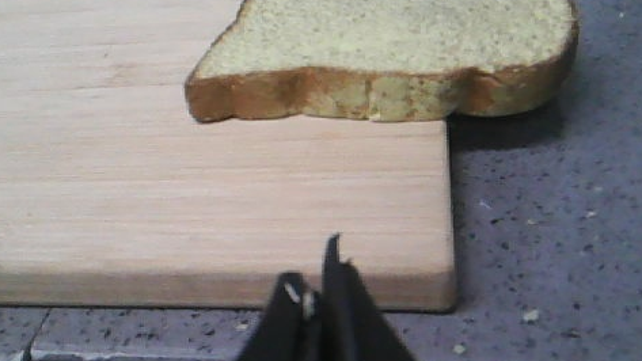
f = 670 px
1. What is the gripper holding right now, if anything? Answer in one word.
Nothing
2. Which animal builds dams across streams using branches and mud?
Beavers build dams across streams using branches and mud.
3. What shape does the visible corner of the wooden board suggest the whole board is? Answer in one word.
Rectangular
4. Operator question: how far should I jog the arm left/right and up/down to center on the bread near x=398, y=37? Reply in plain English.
Shift 32 mm right and 16 mm up.
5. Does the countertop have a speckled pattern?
Yes, the countertop is speckled with lighter and darker flecks.
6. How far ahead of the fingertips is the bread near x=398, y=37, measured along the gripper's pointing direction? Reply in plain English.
Close to 159 mm.
